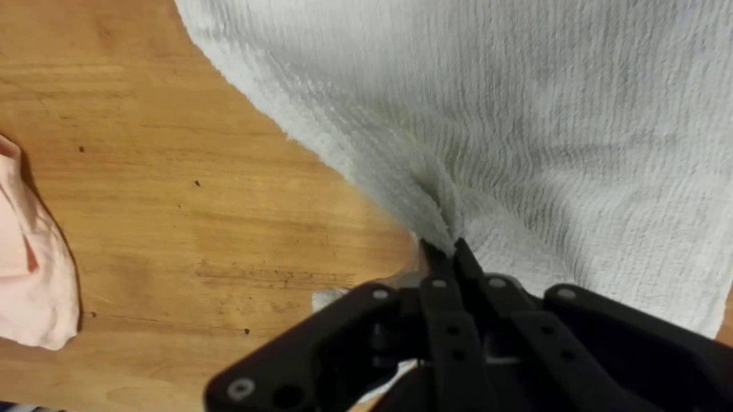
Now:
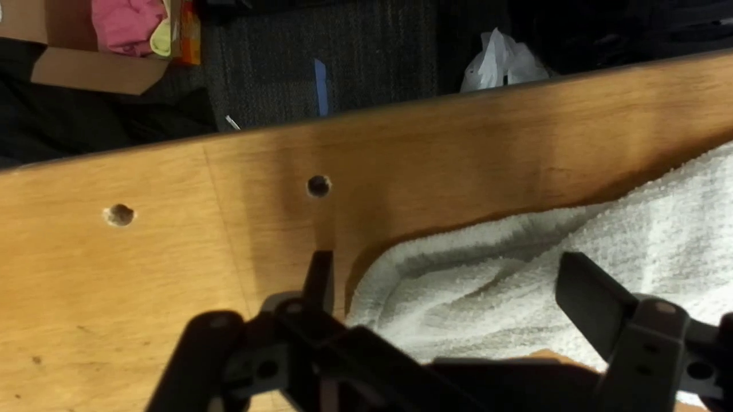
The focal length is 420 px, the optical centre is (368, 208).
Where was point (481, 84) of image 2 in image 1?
out of view
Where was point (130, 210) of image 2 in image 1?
out of view
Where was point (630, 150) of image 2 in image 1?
out of view
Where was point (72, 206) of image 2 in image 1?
out of view
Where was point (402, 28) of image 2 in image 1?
out of view
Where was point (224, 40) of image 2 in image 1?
out of view
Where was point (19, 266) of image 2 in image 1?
out of view
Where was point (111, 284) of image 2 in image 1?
out of view
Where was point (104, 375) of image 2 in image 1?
out of view
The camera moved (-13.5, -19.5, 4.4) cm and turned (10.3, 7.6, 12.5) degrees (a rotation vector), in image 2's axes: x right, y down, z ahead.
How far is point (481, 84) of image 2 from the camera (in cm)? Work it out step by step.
In image 1: out of view, so can't triangulate
Depth ≈ 83.5 cm
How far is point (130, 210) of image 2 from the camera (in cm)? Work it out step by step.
In image 1: out of view, so can't triangulate
Depth ≈ 17.3 cm
